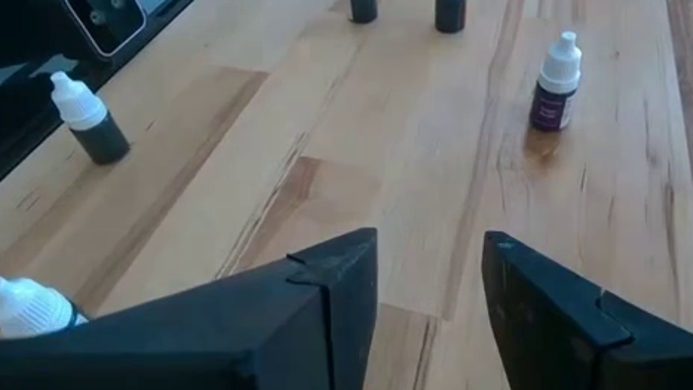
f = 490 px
relative to the camera, is the white-capped bottle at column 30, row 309 farther or closer than the white cap at column 82, row 108?
closer
In screen terms, is the white-capped bottle up or down from the white cap at column 82, row 108?
down
Is the white cap at column 82, row 108 under 1.6 inches wide? Return a boolean.
true
For the white cap at column 82, row 108 to end up horizontally centred in the image, which way sideways does it need to move?
right
